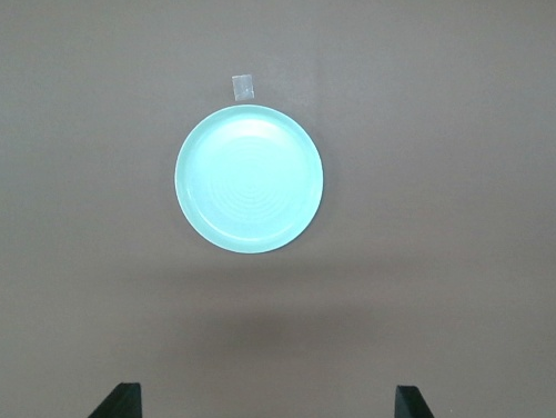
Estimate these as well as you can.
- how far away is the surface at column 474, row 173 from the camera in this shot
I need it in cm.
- 55.4 centimetres
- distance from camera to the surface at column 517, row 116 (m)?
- 0.546 metres
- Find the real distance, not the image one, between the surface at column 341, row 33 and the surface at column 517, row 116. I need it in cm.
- 25.0 centimetres
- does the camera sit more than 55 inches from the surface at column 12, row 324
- No
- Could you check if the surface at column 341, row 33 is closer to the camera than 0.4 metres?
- No
